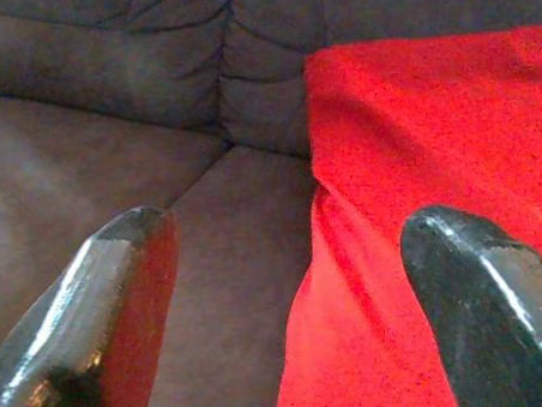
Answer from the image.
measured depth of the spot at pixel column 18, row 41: 70.0 cm
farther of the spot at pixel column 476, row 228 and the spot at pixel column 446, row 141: the spot at pixel column 446, row 141
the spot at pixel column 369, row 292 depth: 33.7 cm
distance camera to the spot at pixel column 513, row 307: 6.6 cm
